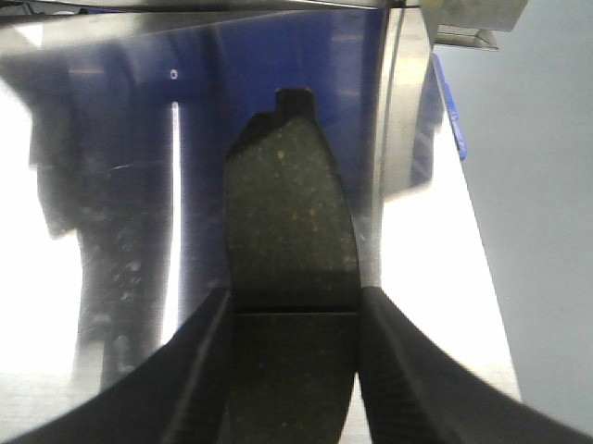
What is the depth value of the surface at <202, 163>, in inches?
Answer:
about 16.9 inches
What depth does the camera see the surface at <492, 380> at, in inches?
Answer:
about 11.9 inches
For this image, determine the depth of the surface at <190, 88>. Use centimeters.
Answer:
about 49.7 centimeters
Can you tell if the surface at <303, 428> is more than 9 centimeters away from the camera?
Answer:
yes
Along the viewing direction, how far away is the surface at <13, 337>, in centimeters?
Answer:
about 33.3 centimeters
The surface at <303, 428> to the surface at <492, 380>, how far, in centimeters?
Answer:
about 22.6 centimeters
